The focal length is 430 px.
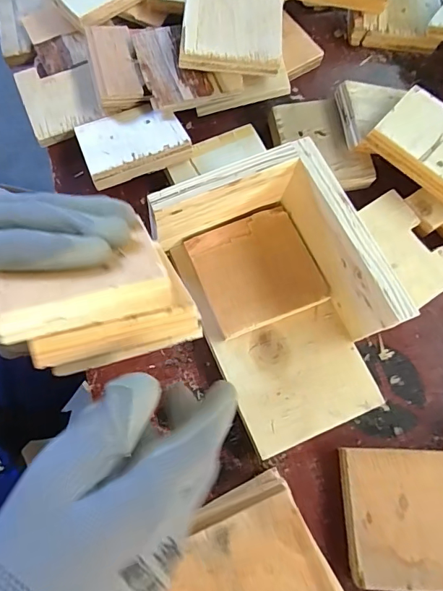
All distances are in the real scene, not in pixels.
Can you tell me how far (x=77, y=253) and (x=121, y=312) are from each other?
0.040 m

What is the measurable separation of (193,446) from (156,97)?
0.298 metres

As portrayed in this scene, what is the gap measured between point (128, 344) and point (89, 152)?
206 millimetres

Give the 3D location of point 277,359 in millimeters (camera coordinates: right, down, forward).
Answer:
(41, 46, 352)

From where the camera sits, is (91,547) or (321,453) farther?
(321,453)

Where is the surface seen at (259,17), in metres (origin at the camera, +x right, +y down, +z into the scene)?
(0.034, -0.257, 0.378)

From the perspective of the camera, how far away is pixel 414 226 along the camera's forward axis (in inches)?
15.32

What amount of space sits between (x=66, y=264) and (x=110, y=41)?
0.290 meters

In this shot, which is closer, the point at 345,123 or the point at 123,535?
the point at 123,535

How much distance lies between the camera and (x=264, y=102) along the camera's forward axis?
0.412 meters

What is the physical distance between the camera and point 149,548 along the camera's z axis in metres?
0.201

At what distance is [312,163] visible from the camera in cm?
31.0

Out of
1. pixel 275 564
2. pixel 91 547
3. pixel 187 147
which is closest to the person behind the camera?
pixel 91 547

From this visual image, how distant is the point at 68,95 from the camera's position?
39.3 centimetres

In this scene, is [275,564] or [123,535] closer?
[123,535]

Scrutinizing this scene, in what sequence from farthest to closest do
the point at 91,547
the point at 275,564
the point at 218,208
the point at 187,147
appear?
the point at 187,147 > the point at 218,208 > the point at 275,564 > the point at 91,547

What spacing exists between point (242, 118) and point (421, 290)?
0.227 metres

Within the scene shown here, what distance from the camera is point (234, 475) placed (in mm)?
344

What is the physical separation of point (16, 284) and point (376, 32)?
43.6 centimetres

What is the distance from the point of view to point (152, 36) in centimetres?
39.1

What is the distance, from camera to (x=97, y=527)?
7.60 inches

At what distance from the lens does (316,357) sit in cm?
35.6

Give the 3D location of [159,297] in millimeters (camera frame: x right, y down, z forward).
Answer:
(-35, -1, 232)
